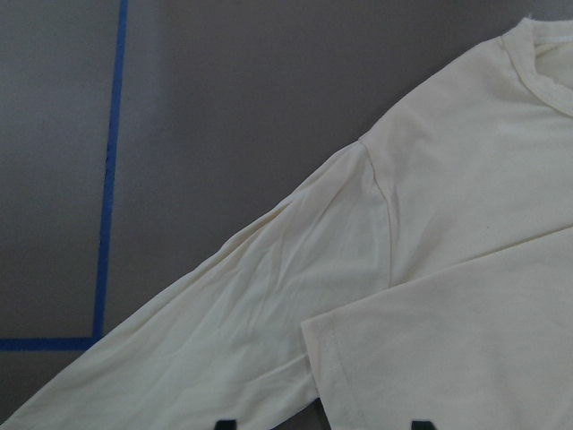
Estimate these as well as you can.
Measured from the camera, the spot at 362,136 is 30.0 centimeters away.
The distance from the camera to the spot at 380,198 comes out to 28.6 centimeters.
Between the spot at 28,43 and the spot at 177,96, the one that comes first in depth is the spot at 177,96.
